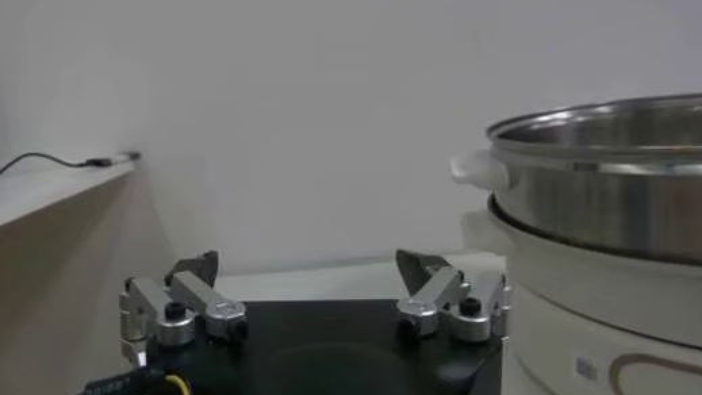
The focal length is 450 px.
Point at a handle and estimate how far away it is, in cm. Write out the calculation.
Location: (475, 168)
Opposite edges: (451, 171), (507, 171)
Apparent span = 507 − 451 = 56 px
Actual span ≈ 4.7 cm
Depth = focal length × actual span ÷ apparent span = 450 × 4.7 ÷ 56 = 37.8 cm
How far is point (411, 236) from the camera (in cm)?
69.3
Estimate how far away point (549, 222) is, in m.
0.335
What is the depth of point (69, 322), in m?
0.807
